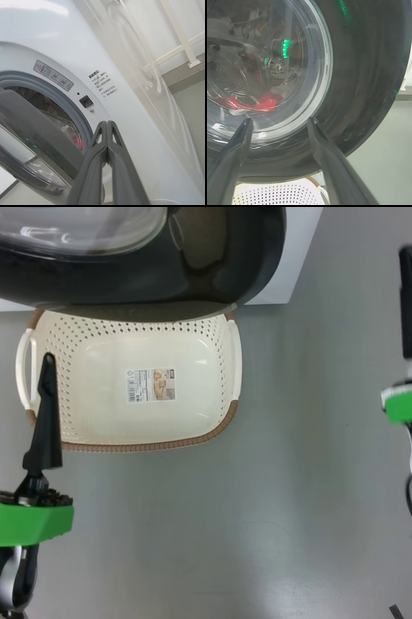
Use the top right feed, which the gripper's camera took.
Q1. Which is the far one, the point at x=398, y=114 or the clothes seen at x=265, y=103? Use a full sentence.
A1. When the point at x=398, y=114 and the clothes seen at x=265, y=103 are compared by camera distance, the farther is the point at x=398, y=114.

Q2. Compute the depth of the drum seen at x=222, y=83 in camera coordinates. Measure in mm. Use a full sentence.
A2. In camera coordinates, the drum seen at x=222, y=83 has a depth of 316 mm.

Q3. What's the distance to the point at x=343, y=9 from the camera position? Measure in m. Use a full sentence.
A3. The point at x=343, y=9 appears at a camera distance of 0.248 m.

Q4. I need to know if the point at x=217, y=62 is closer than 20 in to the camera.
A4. Yep

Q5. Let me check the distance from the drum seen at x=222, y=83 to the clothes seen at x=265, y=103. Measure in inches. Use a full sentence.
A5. Measured in 3D, the distance from the drum seen at x=222, y=83 to the clothes seen at x=265, y=103 is 4.8 in.

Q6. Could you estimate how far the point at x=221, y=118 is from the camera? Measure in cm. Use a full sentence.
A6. Measured from the camera, the point at x=221, y=118 is 31.2 cm away.

